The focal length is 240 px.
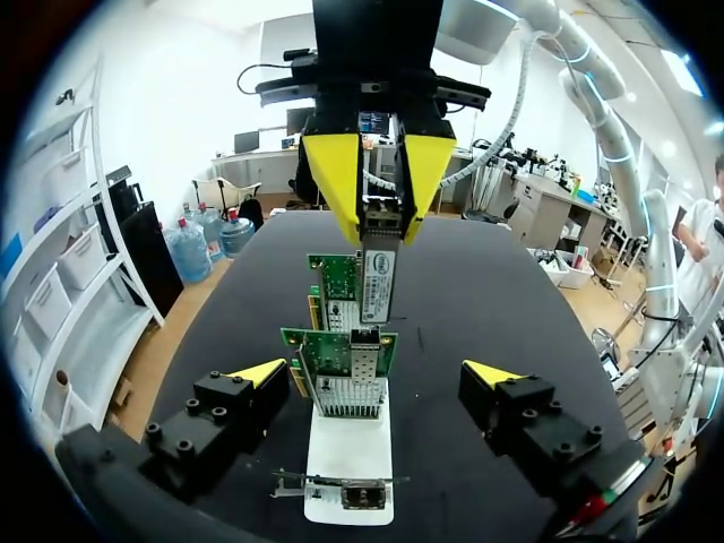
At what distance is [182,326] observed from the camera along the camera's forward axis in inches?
43.97

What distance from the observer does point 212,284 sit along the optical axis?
144.7 cm

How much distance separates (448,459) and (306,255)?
0.413 meters

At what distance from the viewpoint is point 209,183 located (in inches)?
59.98

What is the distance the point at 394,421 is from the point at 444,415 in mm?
56

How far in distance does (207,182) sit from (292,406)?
2057 millimetres

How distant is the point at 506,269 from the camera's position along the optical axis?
1.492 feet

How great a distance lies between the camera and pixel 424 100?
12.1 cm

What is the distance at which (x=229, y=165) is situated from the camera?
7.611ft

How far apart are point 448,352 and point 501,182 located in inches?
90.51

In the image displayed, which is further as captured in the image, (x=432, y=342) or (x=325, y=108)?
(x=432, y=342)

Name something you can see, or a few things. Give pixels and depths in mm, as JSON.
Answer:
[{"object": "optical module", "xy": [379, 273], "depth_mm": 118}]

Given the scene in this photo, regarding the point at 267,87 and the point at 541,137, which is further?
the point at 541,137

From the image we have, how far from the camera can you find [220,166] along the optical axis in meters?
2.114

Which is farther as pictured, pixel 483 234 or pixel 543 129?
pixel 543 129

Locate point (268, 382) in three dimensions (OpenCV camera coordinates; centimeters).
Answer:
(-4.0, 4.1, 7.9)

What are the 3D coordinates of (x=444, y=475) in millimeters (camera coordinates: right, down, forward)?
(70, 196, 165)

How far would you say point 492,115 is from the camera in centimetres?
214.7
